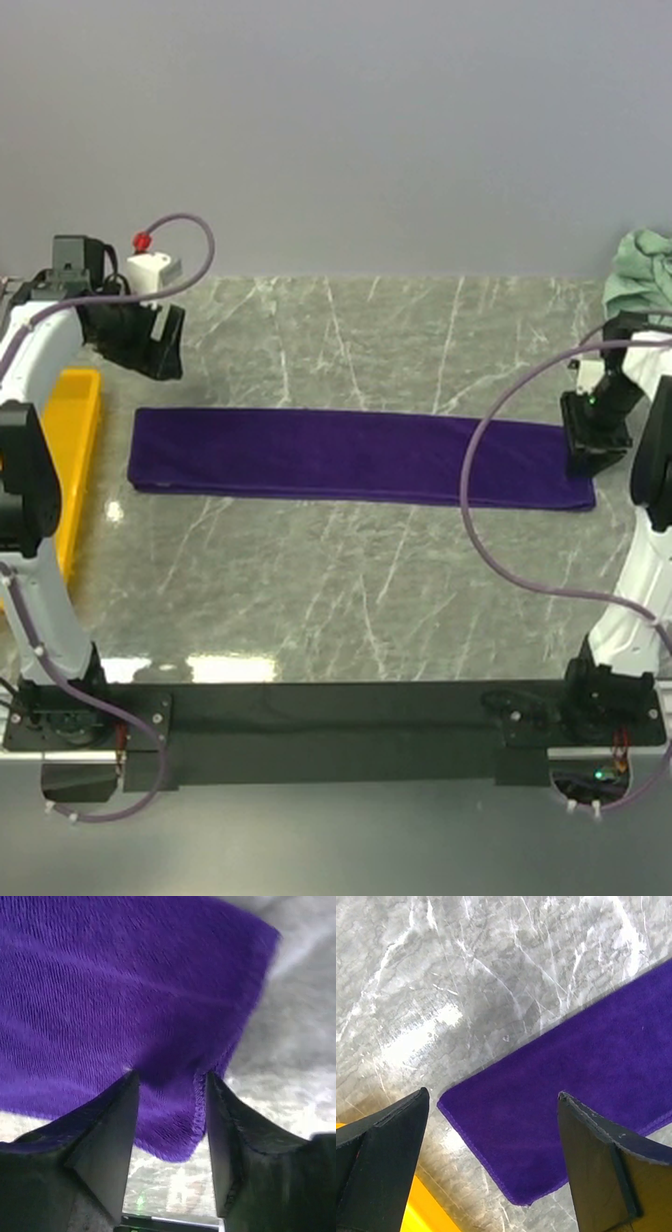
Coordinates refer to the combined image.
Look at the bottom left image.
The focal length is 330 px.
TCP to the purple towel at (77, 992) along tool axis ... 0.9 centimetres.
the purple towel at (77, 992) side relative to gripper (left/right) ... Left.
